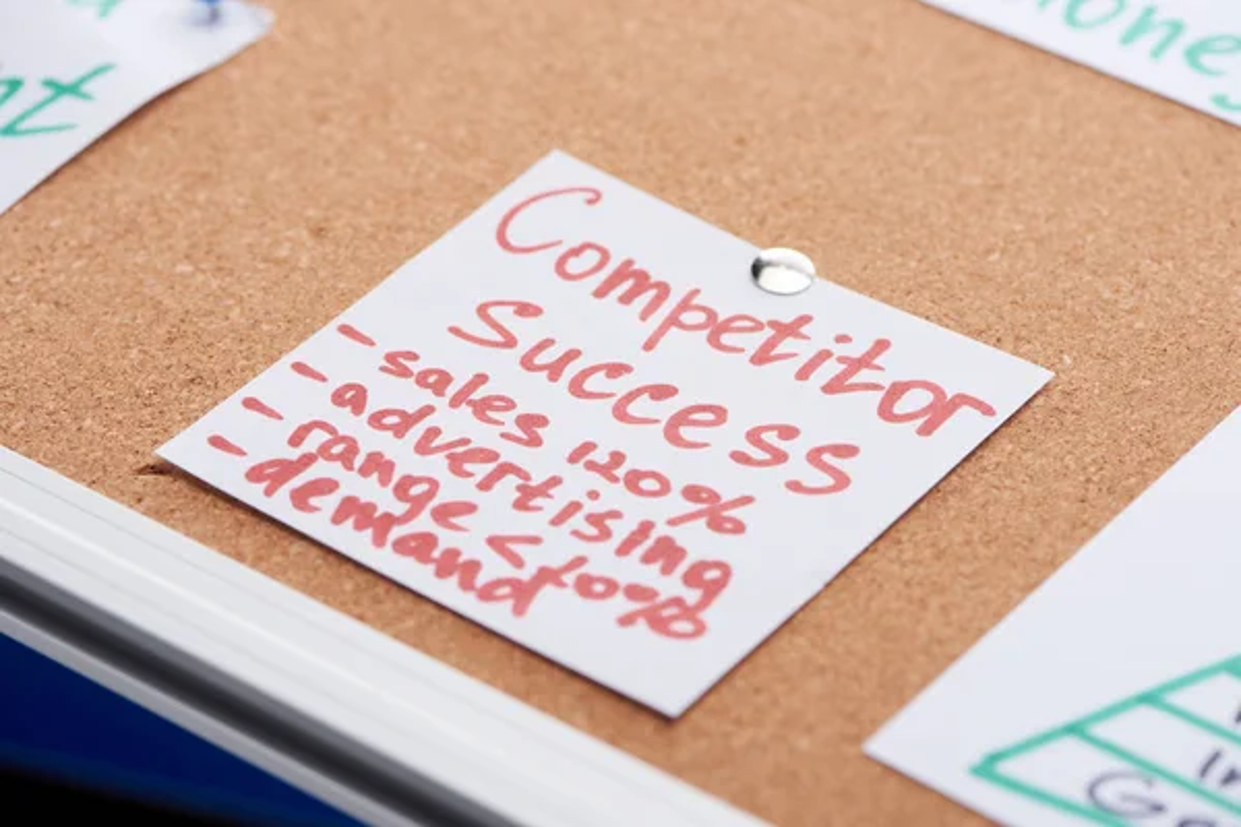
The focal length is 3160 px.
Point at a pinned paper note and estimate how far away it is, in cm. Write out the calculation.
Pixel: (609, 433)
Endpoints: (174, 439), (1037, 389)
Size in the image = √((1037 − 174)² + (439 − 389)²) = 864 px
Real size ≈ 12.0 cm
Depth = focal length × real size / size in the image = 3160 × 12.0 / 864 = 43.9 cm
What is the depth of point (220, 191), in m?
0.49
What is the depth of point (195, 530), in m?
0.43
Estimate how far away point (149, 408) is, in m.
0.45
